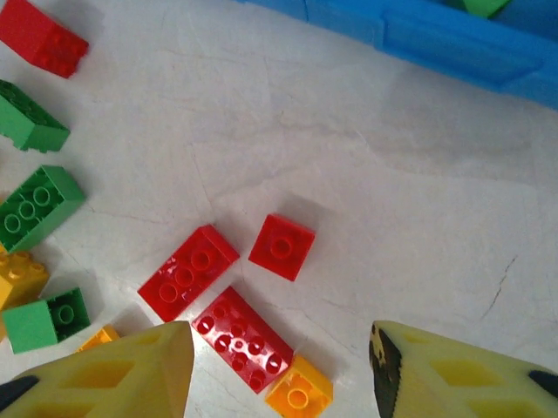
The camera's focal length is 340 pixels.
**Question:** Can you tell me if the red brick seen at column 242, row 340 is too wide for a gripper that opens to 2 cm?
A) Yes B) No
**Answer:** A)

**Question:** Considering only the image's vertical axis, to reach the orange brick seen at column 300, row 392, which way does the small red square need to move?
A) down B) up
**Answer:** A)

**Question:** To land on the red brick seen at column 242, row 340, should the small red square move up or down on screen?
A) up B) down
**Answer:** B)

